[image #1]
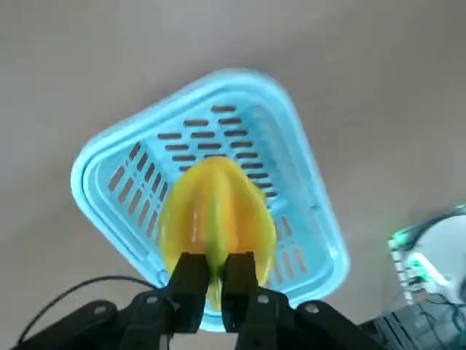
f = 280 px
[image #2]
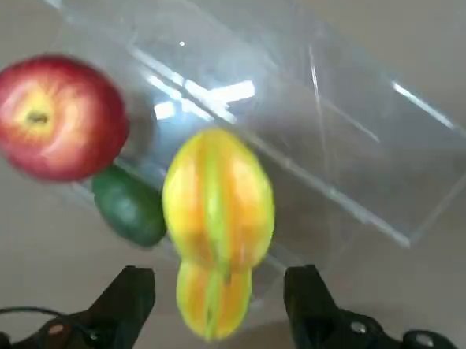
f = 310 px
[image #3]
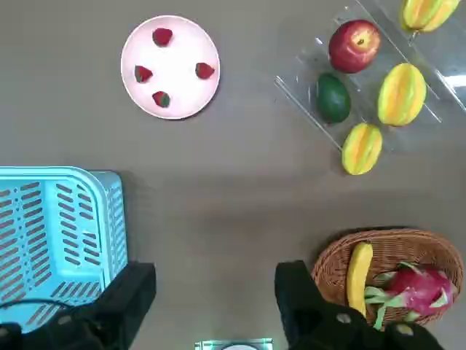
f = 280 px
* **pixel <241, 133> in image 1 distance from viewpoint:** 0.445 m
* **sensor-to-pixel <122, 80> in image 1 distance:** 0.398 m
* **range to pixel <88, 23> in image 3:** 0.563 m
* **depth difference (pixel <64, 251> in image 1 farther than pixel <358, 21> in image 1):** 0.146 m
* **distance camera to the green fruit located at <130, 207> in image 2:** 0.262 m
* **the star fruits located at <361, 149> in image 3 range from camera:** 0.538 m
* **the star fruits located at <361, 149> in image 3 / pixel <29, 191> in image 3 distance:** 0.668 m
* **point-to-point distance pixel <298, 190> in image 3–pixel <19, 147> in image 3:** 0.621 m
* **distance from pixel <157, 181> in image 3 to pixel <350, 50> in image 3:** 0.452 m
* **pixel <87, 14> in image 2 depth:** 0.314 m
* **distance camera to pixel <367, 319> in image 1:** 0.732 m
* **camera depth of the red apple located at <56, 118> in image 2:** 0.173 m
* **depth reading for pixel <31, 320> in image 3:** 0.535 m
